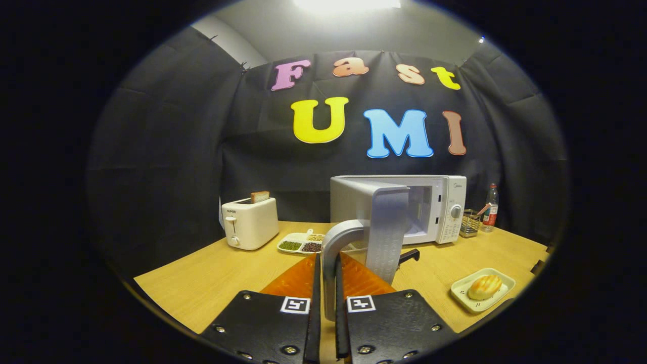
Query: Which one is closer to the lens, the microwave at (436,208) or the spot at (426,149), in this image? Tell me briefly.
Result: The microwave at (436,208), it seems.
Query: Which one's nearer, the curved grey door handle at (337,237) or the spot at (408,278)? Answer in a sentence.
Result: Pretty sure it's the curved grey door handle at (337,237).
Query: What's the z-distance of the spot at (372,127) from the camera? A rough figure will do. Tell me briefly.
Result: 75 cm or so.
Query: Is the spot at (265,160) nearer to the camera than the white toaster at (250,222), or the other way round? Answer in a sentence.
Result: The white toaster at (250,222) sits closer.
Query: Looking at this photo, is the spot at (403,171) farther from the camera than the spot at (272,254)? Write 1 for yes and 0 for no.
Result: 1
